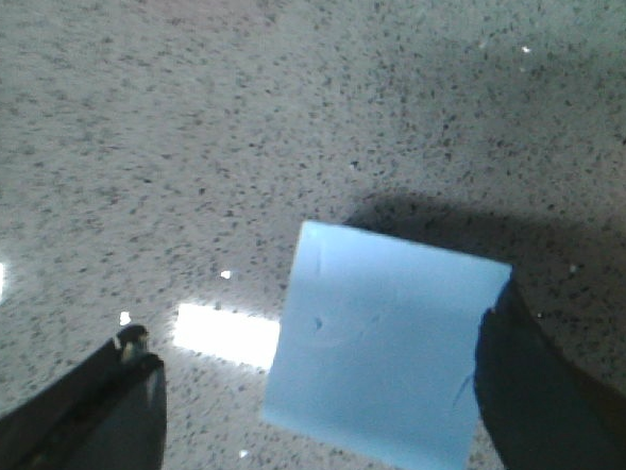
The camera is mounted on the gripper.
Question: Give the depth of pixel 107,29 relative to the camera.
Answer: It's 9.4 inches away.

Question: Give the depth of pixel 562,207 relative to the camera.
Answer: It's 7.7 inches away.

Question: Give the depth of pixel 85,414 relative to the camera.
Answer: It's 3.3 inches away.

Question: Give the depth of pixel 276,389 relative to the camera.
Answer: It's 6.1 inches away.

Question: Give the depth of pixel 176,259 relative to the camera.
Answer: It's 8.9 inches away.

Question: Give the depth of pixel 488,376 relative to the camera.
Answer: It's 4.3 inches away.

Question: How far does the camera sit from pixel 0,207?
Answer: I'd say 9.7 inches.

